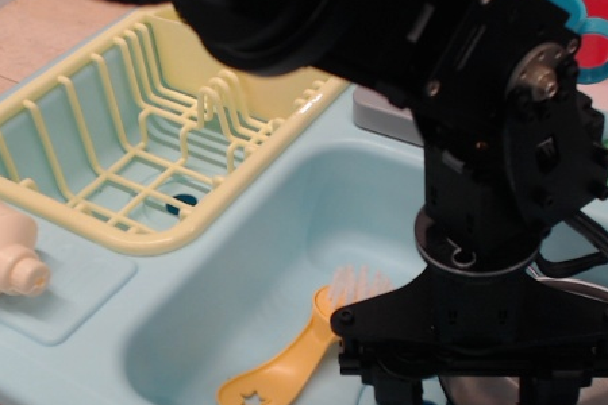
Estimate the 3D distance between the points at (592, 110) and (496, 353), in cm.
10.1
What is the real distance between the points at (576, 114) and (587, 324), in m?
0.09
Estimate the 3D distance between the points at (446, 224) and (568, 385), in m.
0.08
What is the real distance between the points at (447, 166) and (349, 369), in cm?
10.5
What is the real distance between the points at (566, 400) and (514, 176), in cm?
11.6
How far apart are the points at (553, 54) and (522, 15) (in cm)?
1.9
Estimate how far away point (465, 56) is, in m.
0.18
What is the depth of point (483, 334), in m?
0.28
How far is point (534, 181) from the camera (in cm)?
22.0
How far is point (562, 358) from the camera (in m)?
0.29
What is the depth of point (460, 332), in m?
0.28
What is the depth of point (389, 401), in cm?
30.6
